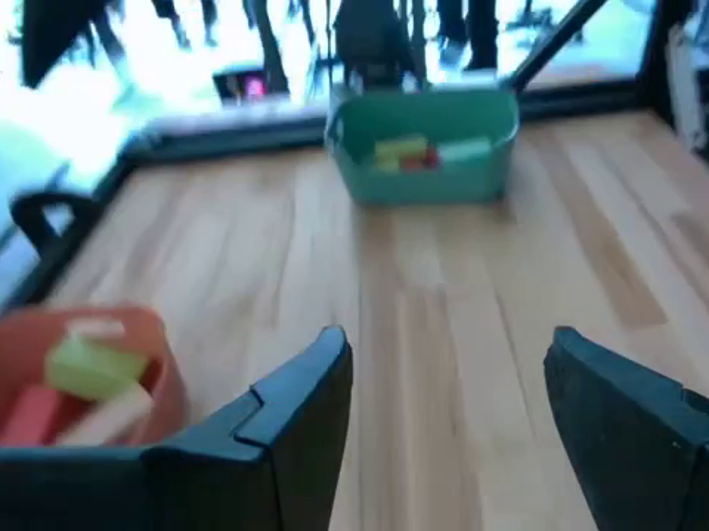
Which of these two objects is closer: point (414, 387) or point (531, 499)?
point (531, 499)

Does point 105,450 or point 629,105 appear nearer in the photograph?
point 105,450

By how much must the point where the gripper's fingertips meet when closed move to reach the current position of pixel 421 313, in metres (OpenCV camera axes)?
(0.039, 0.023, 0.314)

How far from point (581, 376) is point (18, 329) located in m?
0.419

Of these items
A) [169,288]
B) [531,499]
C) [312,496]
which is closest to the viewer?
[312,496]

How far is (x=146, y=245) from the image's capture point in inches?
22.50

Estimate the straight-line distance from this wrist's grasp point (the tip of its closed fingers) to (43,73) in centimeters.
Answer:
19.9

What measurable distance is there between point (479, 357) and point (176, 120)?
64.9 cm

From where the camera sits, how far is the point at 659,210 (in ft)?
1.540

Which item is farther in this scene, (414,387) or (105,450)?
(414,387)

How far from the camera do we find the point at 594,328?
0.377 m

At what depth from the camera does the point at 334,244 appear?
0.517 m

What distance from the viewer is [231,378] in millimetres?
406

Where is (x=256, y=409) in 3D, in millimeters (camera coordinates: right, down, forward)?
(-14, 20, 69)

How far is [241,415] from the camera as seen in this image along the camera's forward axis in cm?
6.8

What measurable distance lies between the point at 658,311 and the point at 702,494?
38.7 cm

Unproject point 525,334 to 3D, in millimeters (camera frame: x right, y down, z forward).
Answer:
(142, 57, 385)

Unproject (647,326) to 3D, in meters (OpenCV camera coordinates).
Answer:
(0.240, 0.050, 0.367)

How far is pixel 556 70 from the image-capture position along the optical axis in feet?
2.317

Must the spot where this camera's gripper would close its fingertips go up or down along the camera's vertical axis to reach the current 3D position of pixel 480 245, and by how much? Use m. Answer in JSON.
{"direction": "up", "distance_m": 0.040}

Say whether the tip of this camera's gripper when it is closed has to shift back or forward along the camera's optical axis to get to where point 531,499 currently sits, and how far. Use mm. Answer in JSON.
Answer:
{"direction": "forward", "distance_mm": 182}

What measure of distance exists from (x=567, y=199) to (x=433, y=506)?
360 millimetres

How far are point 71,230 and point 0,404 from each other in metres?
0.277

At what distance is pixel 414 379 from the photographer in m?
0.373

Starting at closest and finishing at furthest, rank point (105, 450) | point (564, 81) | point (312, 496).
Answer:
1. point (105, 450)
2. point (312, 496)
3. point (564, 81)

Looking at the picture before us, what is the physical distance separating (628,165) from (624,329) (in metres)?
0.260

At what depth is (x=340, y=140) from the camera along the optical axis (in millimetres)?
585
